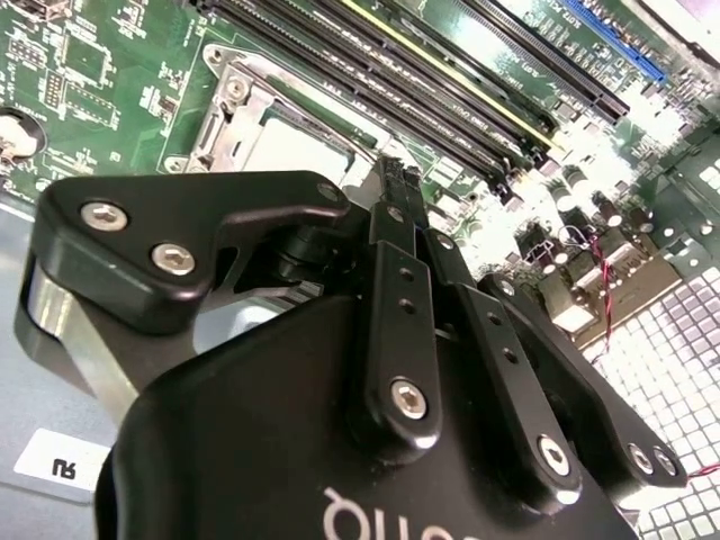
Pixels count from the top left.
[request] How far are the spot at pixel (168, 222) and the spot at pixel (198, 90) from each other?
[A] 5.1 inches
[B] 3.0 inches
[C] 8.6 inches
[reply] [A] 5.1 inches
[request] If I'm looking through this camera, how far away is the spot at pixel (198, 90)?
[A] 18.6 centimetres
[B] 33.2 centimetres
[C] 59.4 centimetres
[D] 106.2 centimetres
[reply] [A] 18.6 centimetres
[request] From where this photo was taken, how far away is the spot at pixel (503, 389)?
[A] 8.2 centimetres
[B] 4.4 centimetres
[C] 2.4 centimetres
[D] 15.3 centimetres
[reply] [A] 8.2 centimetres
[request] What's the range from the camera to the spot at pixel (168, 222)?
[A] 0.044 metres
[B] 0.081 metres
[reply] [B] 0.081 metres
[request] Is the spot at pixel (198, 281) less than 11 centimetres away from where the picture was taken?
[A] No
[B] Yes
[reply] [B] Yes
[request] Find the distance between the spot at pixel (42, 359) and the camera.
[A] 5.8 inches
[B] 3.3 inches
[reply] [B] 3.3 inches
